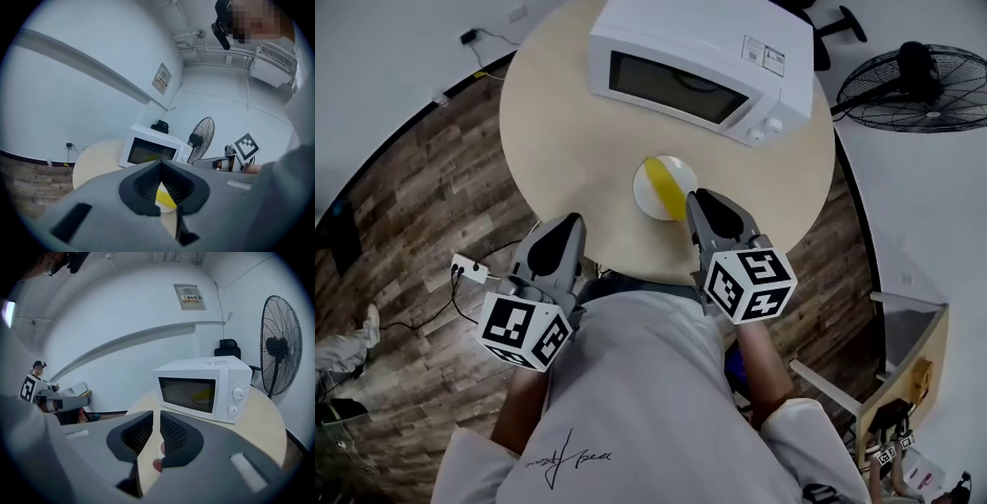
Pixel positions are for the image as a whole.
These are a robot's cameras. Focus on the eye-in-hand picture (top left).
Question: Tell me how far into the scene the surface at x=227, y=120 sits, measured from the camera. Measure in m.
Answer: 1.180 m

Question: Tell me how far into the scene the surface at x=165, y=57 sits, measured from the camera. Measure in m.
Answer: 1.245 m

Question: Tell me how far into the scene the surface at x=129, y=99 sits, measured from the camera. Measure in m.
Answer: 1.174 m

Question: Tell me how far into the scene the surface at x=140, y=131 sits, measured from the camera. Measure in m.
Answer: 0.389 m

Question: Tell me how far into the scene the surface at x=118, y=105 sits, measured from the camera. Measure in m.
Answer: 1.061 m

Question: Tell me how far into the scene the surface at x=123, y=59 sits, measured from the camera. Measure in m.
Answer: 0.725 m

